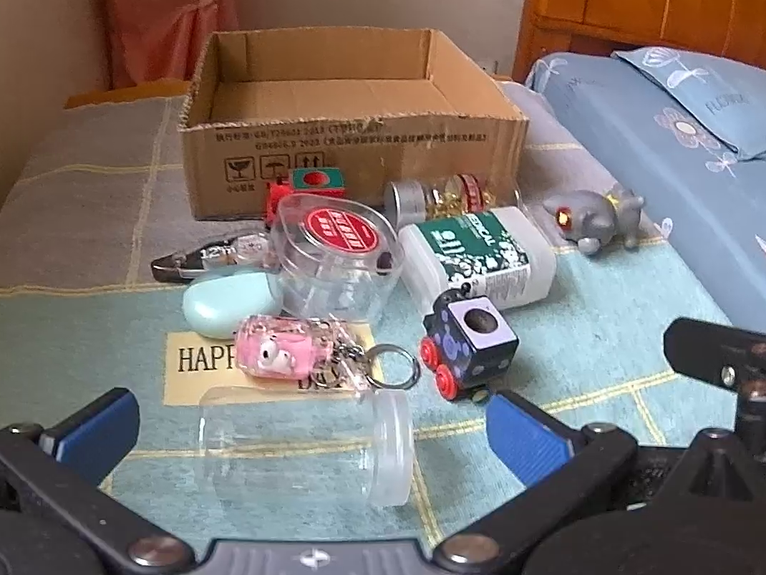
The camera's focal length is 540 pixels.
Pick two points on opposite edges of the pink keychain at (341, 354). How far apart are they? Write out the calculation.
True size ≈ 10.1 cm
Endpoints: (234, 342), (419, 364)
Size in the image = √((419 - 234)² + (364 - 342)²) = 186 px
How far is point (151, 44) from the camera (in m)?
0.84
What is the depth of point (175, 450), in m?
0.24
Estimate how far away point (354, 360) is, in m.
0.29
